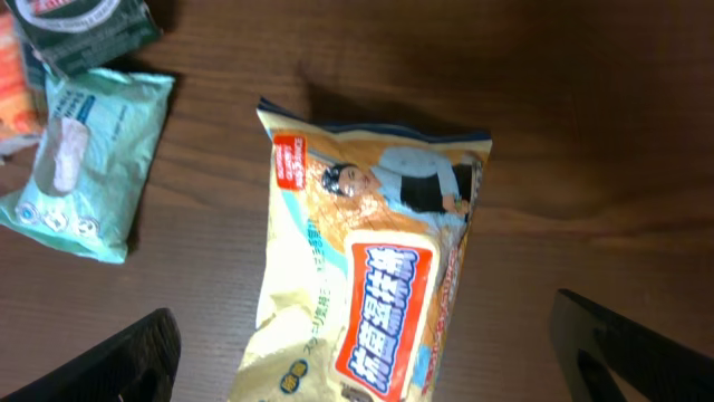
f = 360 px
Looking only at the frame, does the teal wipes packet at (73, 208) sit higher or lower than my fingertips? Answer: In the frame, the teal wipes packet at (73, 208) appears higher than the fingertips.
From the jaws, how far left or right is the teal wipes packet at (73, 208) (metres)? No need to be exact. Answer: Just about 0.16 metres to the left.
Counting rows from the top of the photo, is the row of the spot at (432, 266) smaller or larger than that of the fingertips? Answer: The row number is smaller for the spot at (432, 266).
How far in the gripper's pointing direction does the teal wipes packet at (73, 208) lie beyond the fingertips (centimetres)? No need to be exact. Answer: Close to 11 centimetres.
